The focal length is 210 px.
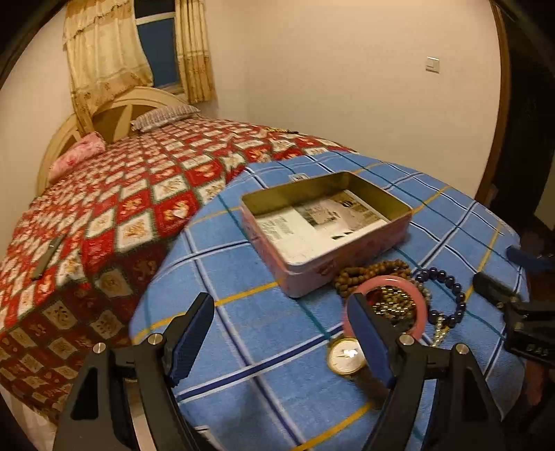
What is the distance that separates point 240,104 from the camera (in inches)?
84.82

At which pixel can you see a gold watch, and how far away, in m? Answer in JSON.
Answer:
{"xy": [345, 356], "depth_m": 0.160}

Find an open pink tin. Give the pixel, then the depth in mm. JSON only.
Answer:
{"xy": [323, 257], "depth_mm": 202}

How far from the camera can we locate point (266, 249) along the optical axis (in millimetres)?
237

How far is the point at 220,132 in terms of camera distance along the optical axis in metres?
0.874

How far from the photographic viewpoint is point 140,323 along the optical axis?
18.6 centimetres

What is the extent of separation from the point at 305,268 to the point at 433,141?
1.327 m

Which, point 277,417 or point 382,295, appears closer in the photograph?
point 277,417

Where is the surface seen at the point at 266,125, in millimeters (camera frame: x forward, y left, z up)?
(2104, 138, 1249)

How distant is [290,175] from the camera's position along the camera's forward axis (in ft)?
1.351

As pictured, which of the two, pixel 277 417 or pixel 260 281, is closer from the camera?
pixel 277 417

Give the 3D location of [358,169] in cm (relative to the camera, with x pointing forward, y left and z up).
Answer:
(44.0, -17.9, 15.7)

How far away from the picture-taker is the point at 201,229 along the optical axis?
0.300 meters

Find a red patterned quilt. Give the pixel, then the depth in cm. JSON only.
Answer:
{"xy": [121, 208], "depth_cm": 38.9}

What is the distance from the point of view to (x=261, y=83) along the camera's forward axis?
180.4cm

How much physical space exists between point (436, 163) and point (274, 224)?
4.187 feet

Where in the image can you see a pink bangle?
(421, 305)

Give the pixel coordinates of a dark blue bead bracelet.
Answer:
(447, 298)

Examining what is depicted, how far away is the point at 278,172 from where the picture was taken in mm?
413

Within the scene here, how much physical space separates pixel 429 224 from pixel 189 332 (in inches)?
14.62

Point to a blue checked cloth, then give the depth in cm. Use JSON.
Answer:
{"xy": [243, 312], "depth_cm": 20.1}

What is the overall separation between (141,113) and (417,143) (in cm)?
230.8

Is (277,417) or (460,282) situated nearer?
(277,417)
